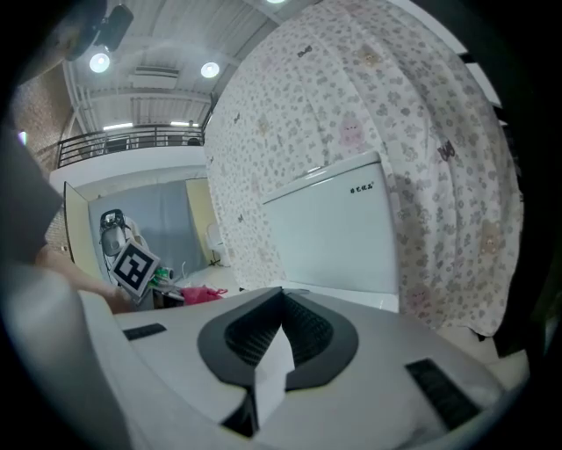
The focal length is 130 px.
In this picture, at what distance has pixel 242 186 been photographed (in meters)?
0.90

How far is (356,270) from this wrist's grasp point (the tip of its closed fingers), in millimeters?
265

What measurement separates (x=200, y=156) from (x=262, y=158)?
346.1 centimetres

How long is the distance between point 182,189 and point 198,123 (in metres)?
2.83

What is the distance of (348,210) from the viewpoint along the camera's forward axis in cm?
26.8

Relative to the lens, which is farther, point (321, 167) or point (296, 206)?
point (321, 167)

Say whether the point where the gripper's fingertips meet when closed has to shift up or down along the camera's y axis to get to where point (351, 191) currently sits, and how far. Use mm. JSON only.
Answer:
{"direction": "up", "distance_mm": 119}

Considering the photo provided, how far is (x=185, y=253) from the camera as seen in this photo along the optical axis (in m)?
2.06

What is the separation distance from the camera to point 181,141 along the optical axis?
2.81m

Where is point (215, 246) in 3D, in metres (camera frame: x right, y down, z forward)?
(-1.177, 0.416, 2.163)

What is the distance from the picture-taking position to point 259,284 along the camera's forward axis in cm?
109.7

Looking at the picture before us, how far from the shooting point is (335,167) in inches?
10.27

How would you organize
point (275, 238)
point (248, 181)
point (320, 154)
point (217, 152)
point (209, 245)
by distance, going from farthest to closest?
1. point (209, 245)
2. point (217, 152)
3. point (248, 181)
4. point (320, 154)
5. point (275, 238)

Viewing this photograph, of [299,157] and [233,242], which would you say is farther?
[233,242]

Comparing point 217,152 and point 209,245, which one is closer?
point 217,152

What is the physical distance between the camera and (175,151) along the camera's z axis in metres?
2.60

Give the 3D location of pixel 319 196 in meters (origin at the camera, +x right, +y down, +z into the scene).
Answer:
(0.087, -0.062, 0.302)

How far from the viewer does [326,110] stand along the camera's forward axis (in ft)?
1.38

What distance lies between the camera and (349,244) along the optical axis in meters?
0.28

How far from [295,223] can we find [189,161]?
3846 mm

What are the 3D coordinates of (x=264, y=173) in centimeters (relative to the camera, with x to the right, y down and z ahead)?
(-10.0, -27.9, 71.7)

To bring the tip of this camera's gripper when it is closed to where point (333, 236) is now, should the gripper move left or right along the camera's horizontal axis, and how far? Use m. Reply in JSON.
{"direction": "right", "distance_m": 0.129}

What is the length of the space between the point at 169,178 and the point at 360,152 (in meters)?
3.80

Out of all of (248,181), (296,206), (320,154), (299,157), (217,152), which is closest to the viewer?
(296,206)

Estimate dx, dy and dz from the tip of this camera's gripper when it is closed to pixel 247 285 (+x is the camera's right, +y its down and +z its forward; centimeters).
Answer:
(-36.0, 59.5, 117.0)

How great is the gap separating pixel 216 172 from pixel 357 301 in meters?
1.37

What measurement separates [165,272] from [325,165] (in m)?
0.59
